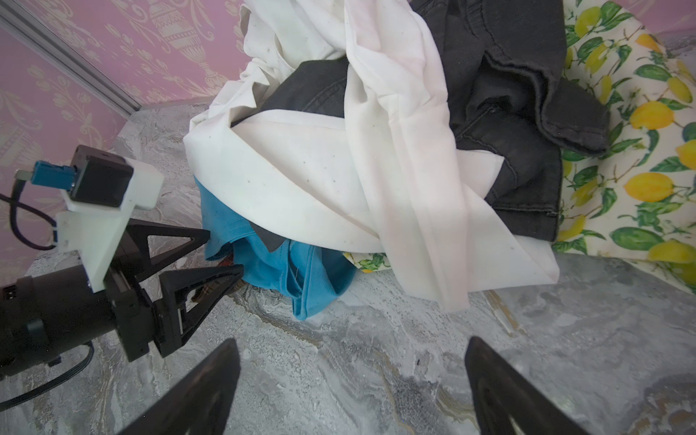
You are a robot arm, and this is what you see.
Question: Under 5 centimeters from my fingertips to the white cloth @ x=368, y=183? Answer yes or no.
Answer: no

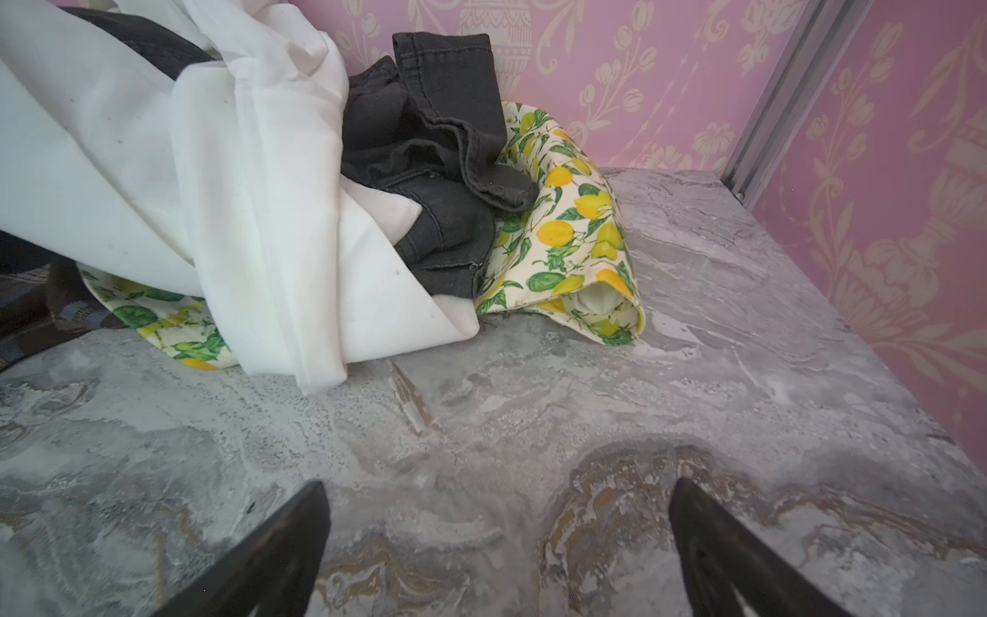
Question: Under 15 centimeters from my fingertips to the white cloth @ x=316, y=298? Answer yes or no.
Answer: yes

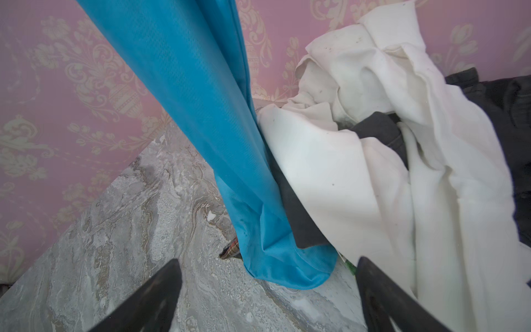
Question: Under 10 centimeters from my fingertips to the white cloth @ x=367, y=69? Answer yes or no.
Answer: no

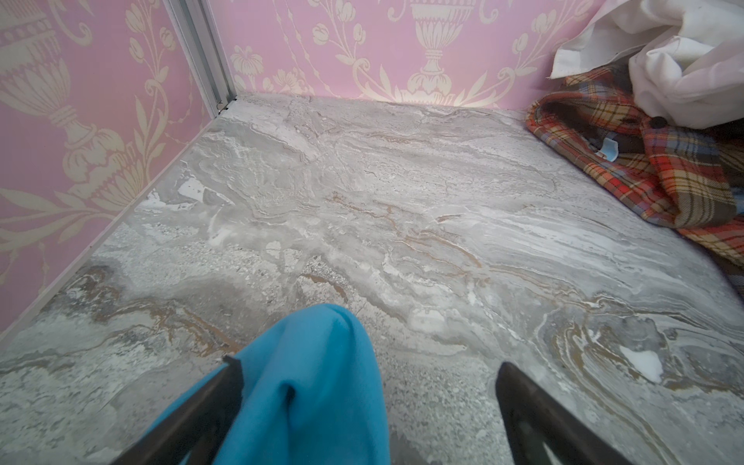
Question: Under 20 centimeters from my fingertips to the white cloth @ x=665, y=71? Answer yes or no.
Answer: no

